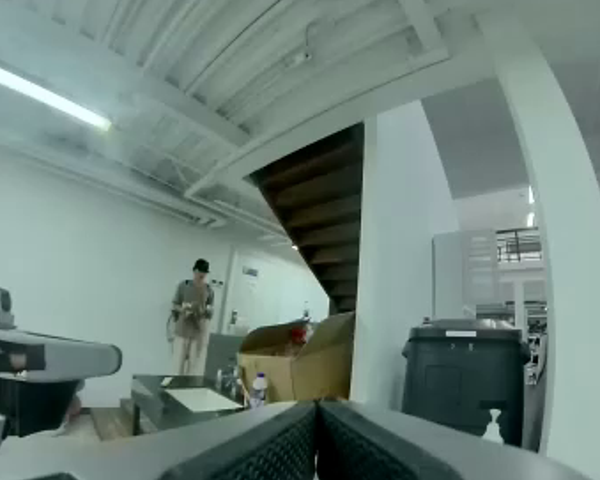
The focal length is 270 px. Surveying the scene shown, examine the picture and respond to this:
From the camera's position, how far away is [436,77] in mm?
1325

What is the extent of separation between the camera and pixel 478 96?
294.5cm

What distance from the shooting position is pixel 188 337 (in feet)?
10.277

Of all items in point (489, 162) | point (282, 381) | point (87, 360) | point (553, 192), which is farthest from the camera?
point (489, 162)

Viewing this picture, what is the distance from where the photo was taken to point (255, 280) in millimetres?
4184

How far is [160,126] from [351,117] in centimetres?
180.3

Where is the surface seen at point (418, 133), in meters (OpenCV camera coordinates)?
(1.233, -1.144, 2.575)

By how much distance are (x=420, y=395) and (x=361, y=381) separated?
0.292m

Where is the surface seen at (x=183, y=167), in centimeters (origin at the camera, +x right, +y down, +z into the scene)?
(-135.0, -84.5, 294.9)

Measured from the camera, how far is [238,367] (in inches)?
56.37

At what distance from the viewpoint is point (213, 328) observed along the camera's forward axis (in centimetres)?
355.8

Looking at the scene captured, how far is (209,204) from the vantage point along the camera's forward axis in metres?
3.177

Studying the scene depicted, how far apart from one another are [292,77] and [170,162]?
181.0cm

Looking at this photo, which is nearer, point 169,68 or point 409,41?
point 409,41

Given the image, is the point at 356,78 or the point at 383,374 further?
the point at 356,78

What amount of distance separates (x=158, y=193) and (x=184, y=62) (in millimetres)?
1753

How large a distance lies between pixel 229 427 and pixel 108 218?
11.897 feet

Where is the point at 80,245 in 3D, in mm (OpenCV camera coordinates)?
(-2503, 21, 2606)

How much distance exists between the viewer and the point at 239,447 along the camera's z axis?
0.068 m

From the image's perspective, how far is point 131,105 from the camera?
1848mm

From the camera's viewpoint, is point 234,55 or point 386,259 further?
point 234,55

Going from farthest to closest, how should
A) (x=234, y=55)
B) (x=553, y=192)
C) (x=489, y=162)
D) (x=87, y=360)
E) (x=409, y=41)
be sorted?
(x=489, y=162)
(x=234, y=55)
(x=409, y=41)
(x=553, y=192)
(x=87, y=360)

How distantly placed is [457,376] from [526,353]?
346 mm
